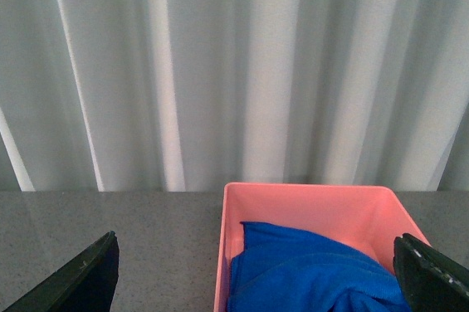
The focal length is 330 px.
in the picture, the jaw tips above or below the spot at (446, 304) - Above.
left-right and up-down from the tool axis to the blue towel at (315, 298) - 10 centimetres right, then 25 centimetres down.
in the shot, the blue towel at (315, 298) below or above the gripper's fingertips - Below.
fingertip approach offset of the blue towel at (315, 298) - 18 centimetres.
